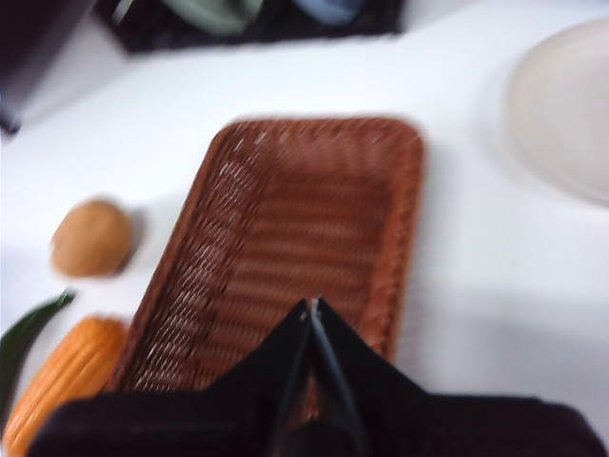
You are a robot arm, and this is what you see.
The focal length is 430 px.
If the corn were slid sideways to the farther side edge of the photo, which edge would it reach, right or left? -> Right.
Which way must the camera pan, right or left, for the corn to leave the frame without ever passing the middle? -> Right.
Which way, left or right, should you tell someone standing in front of the camera and facing it to turn so the white plate at pixel (559, 86) is straight ahead? -> Left.
